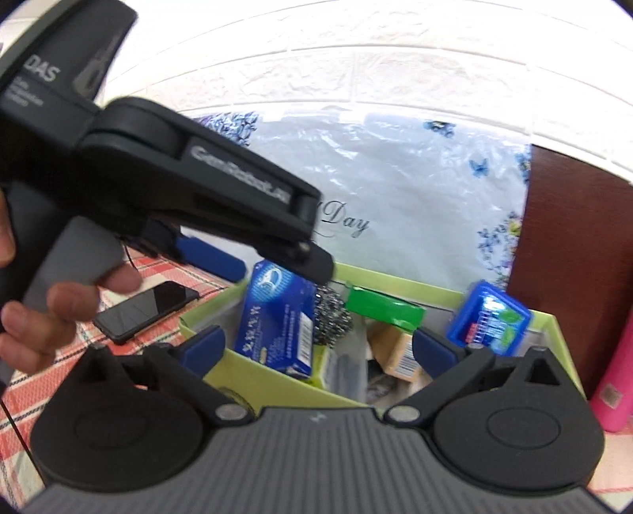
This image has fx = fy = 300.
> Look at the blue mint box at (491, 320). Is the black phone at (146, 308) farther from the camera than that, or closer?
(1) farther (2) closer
1
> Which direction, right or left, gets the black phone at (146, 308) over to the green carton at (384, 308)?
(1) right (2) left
1
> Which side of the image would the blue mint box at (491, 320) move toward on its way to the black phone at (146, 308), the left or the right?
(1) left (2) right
1
